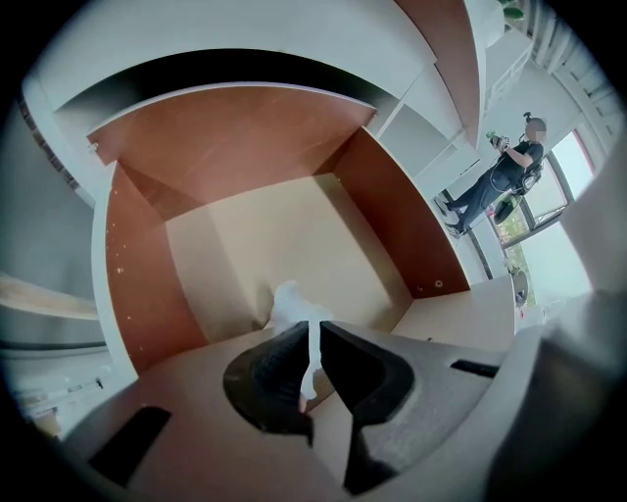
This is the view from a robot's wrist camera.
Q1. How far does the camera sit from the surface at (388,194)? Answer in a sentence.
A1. Along the camera's viewing axis, the surface at (388,194) is 193 mm out.

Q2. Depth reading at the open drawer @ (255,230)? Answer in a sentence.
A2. The z-distance from the camera to the open drawer @ (255,230) is 173 mm.

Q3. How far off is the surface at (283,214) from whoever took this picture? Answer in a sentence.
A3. The depth at the surface at (283,214) is 194 mm.

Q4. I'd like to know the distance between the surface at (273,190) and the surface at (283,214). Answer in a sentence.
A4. As the crow flies, the surface at (273,190) to the surface at (283,214) is 41 mm.

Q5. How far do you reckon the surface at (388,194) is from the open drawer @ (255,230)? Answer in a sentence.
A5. Measured in 3D, the distance from the surface at (388,194) to the open drawer @ (255,230) is 189 mm.

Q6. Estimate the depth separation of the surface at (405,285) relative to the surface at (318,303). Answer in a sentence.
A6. In this image, the surface at (405,285) is behind the surface at (318,303) by roughly 55 mm.

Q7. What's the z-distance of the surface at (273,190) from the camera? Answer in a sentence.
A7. The depth at the surface at (273,190) is 200 mm.

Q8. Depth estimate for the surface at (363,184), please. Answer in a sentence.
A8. The range from the camera to the surface at (363,184) is 218 mm.

